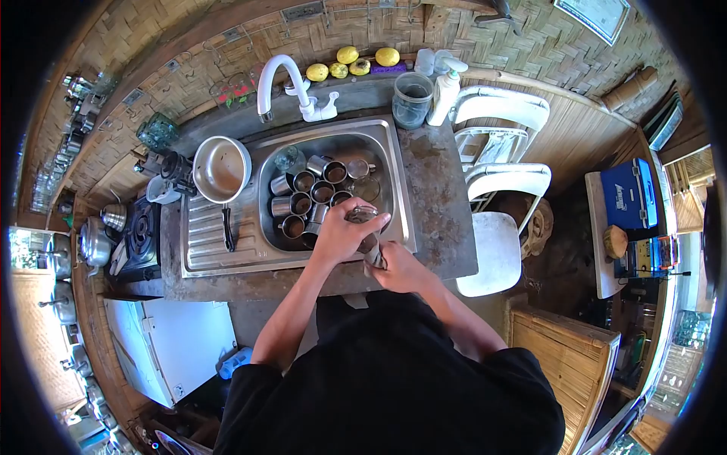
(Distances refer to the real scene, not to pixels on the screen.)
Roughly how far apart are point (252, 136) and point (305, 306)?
574mm

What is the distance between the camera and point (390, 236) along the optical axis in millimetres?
573

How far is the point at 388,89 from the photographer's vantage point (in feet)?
1.755

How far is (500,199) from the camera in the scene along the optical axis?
1.273 meters

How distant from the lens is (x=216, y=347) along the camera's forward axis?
110.8cm

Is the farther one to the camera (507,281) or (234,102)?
(507,281)

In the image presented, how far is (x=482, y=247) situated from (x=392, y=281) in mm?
785

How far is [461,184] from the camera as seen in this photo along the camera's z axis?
57.4 centimetres

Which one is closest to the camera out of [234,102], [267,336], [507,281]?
[267,336]

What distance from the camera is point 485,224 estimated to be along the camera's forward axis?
3.263ft

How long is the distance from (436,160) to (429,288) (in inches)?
14.75

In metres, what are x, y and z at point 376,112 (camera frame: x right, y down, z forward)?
(0.032, -0.368, 0.611)

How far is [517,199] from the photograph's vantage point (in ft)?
3.963

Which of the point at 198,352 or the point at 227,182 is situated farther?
the point at 198,352

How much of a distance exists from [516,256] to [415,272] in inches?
33.88

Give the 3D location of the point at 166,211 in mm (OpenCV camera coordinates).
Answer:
(-730, -98, 611)

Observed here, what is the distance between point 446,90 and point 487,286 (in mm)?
840

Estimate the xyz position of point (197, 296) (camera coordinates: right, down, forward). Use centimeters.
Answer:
(-52.9, 18.4, 57.4)

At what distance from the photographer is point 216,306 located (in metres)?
1.247

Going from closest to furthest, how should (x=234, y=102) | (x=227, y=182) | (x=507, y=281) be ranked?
(x=234, y=102)
(x=227, y=182)
(x=507, y=281)

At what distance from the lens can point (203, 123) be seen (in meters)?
0.511

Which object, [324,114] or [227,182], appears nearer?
[324,114]

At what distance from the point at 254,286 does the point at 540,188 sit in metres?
1.045
